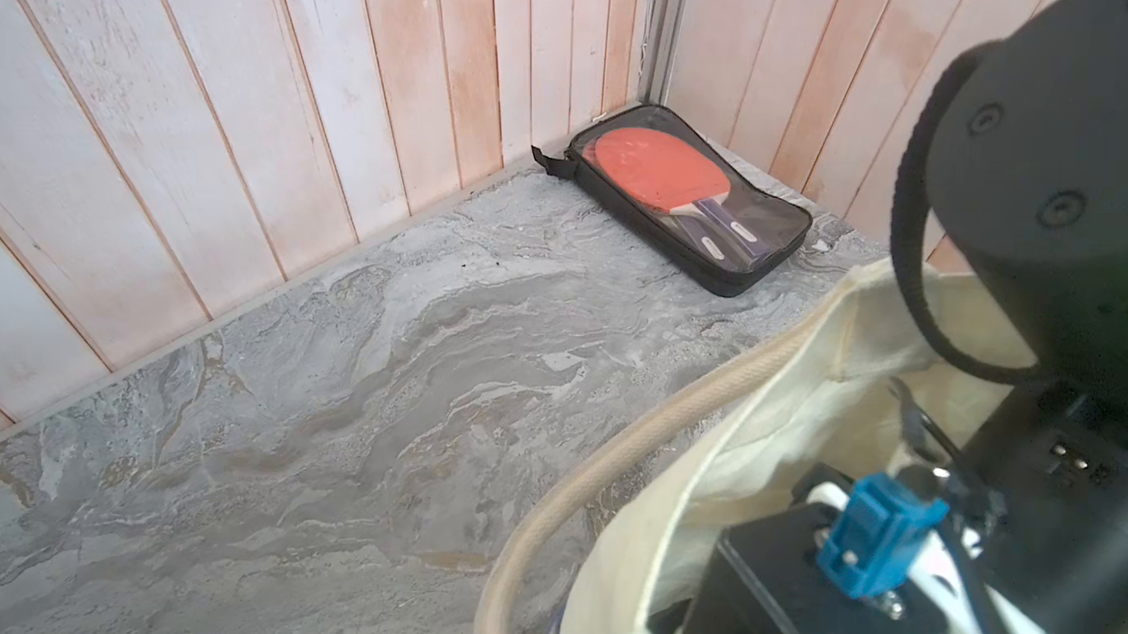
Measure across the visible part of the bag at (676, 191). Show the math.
Real size ~ 26.0 cm
Edges: (589, 127), (777, 264)
Apparent size = sqrt((777 - 589)**2 + (264 - 127)**2) = 233 px
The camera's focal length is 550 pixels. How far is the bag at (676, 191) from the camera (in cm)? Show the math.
Distance from the camera = focal length * real size / apparent size = 550 * 26.0 / 233 = 61.4 cm
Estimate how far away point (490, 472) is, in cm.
41.2
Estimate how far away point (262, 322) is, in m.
0.454
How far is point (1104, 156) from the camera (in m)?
0.087
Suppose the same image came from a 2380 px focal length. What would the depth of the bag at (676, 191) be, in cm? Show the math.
Distance from the camera = focal length * real size / apparent size = 2380 * 26.0 / 233 = 265.6 cm
